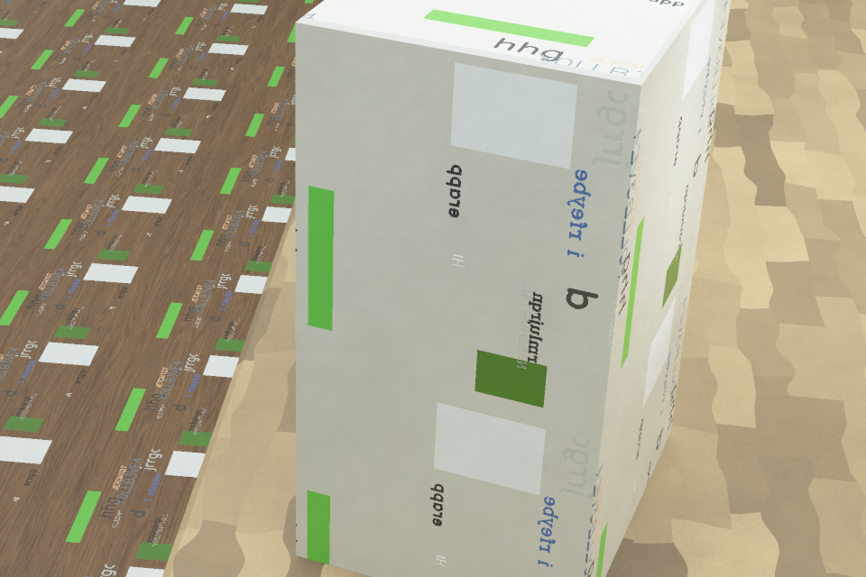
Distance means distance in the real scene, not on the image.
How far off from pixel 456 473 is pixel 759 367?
5.12 inches

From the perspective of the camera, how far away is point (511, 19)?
0.963 feet

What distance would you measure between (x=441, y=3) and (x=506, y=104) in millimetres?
29

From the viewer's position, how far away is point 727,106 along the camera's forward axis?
1.877 feet

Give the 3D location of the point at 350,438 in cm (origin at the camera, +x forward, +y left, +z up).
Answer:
(33.0, 1.7, -3.0)

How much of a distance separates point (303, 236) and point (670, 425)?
4.90 inches

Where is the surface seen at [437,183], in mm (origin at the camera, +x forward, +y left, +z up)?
(295, -1, 19)

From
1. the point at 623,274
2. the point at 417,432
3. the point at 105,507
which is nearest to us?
the point at 623,274

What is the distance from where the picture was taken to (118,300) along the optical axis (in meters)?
2.29

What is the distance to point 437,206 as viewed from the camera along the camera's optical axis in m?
0.30

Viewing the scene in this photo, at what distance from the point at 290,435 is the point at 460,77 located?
134mm

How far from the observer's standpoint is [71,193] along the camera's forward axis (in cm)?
256.2

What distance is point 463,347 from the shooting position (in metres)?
0.31

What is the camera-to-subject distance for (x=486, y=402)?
0.31 m

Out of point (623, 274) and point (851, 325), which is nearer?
point (623, 274)

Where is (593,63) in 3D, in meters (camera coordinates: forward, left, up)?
(0.277, -0.027, 0.038)

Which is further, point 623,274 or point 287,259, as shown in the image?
point 287,259

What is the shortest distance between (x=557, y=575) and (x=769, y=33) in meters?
0.36

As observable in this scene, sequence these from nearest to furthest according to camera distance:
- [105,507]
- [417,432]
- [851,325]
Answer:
[417,432]
[851,325]
[105,507]

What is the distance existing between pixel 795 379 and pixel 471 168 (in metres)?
0.16

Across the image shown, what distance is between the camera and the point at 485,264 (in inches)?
11.77

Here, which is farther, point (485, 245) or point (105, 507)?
point (105, 507)

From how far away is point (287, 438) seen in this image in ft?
1.28
